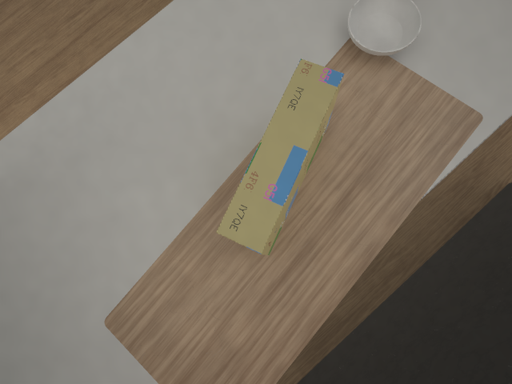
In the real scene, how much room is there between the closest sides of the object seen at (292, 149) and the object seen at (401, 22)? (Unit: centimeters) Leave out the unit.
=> 14.3
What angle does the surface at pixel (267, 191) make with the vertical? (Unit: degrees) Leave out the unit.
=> 90
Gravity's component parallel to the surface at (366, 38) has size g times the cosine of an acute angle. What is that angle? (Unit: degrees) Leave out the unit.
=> 90
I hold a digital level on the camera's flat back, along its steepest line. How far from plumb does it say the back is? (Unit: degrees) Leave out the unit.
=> 77
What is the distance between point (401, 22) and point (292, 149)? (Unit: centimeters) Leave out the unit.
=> 39.1
